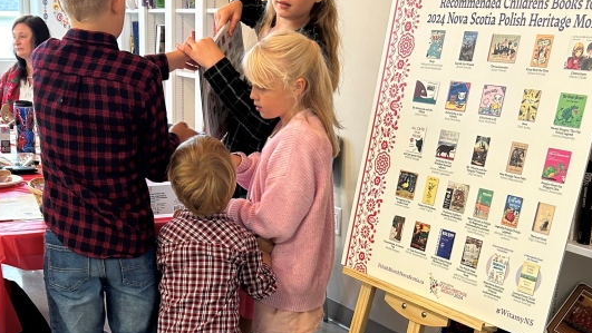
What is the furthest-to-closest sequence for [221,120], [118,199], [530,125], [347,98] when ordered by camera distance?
[347,98]
[221,120]
[118,199]
[530,125]

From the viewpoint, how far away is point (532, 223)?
156 centimetres

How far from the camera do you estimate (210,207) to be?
1938 millimetres

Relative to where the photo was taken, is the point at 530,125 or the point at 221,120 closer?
the point at 530,125

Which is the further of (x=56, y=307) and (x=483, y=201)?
(x=56, y=307)

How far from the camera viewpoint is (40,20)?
4.00 meters

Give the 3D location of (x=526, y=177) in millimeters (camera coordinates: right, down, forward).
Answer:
(492, 25, 1589)

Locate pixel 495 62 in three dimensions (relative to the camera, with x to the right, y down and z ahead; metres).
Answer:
(0.45, -0.23, 1.68)

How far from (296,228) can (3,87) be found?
102 inches

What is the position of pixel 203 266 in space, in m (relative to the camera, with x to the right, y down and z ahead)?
(-0.25, 0.27, 1.91)

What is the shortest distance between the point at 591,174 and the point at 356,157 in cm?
123

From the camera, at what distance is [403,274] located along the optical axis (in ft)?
5.94

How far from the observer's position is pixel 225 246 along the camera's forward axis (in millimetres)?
1913

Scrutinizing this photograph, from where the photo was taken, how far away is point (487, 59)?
1.70 metres

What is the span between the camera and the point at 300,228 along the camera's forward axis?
205 cm

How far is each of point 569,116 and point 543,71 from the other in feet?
0.40

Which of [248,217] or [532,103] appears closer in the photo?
[532,103]

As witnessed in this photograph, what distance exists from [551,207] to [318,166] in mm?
664

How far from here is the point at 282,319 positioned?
2118 mm

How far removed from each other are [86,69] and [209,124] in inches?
23.9

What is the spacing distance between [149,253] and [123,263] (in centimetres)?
9

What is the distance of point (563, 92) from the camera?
61.1 inches

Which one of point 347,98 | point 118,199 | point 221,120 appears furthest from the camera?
point 347,98
